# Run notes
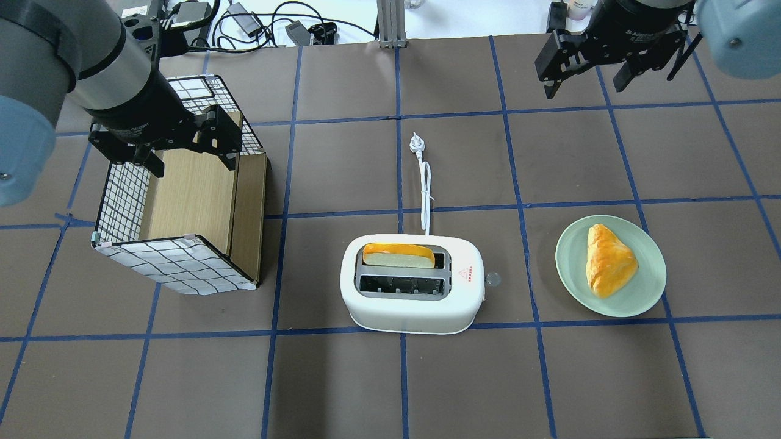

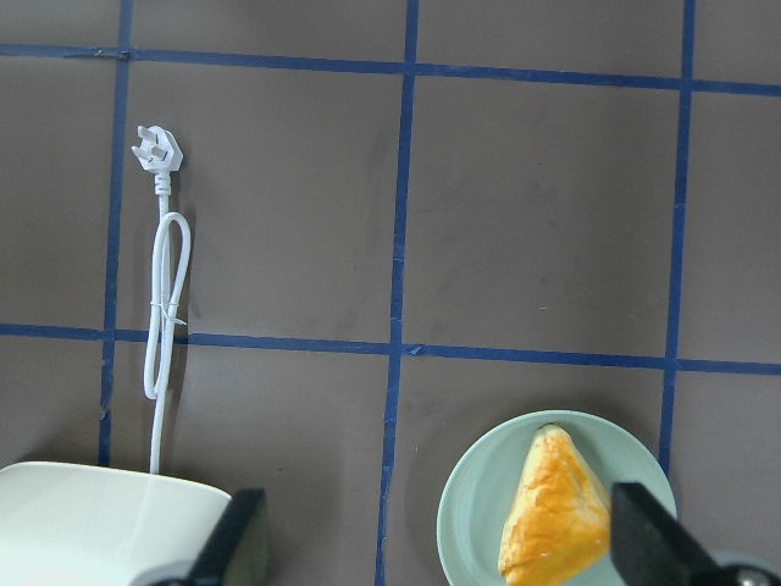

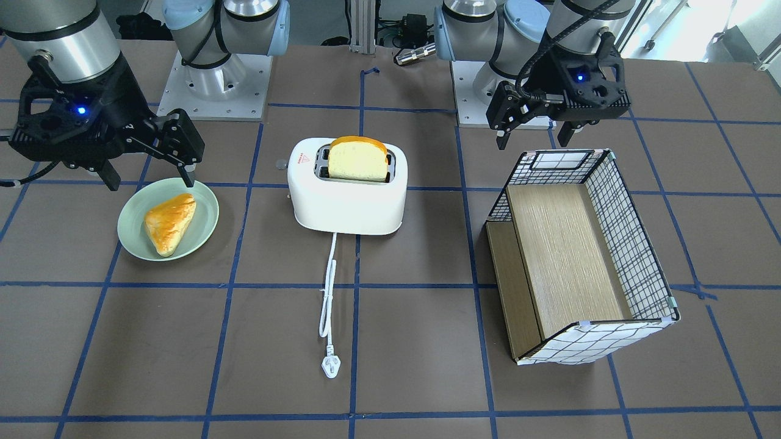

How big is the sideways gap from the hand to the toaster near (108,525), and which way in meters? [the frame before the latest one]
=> left by 0.227m
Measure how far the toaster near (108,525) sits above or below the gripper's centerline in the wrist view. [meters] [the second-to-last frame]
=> down by 0.141m
